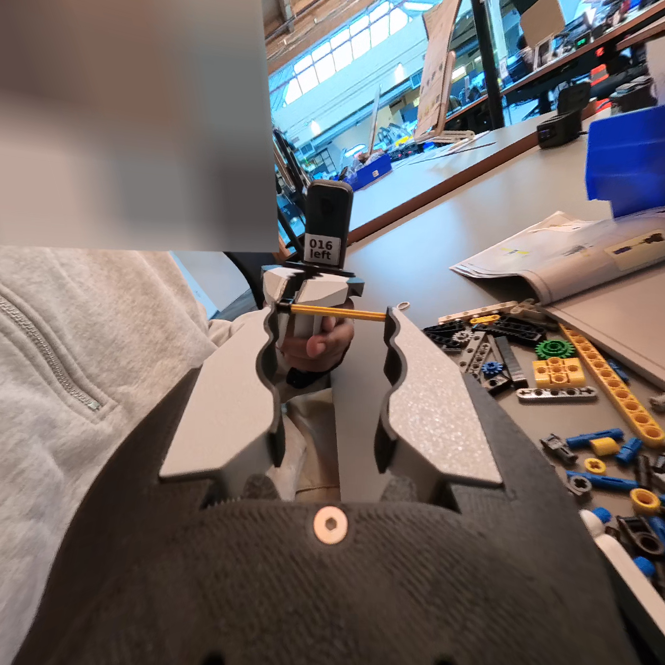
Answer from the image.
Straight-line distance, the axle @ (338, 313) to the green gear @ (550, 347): 15.9 centimetres.
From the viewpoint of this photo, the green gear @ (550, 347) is 19.9 centimetres away.
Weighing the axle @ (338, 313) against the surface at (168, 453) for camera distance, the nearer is the surface at (168, 453).
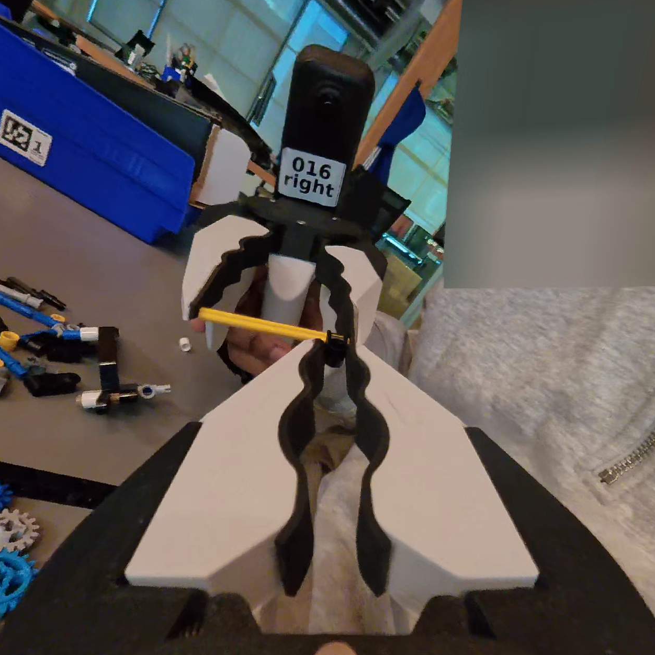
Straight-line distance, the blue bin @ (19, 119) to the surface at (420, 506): 50.7 centimetres.
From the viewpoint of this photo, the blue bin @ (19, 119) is 42.3 centimetres away.
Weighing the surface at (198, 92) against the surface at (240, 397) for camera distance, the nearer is the surface at (240, 397).
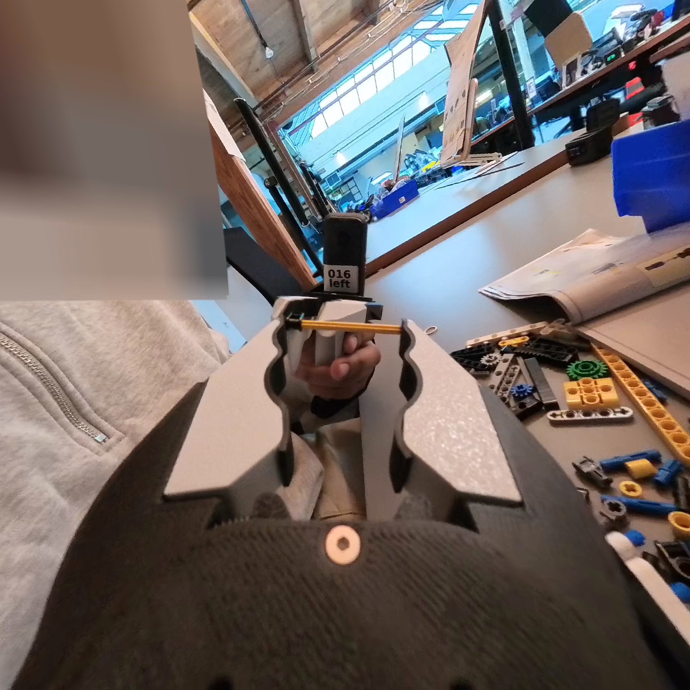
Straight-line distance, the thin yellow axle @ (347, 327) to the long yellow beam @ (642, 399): 16.7 centimetres.
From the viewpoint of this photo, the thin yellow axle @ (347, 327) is 15.4 centimetres away.
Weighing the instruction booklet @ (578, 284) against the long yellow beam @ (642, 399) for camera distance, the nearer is the long yellow beam.
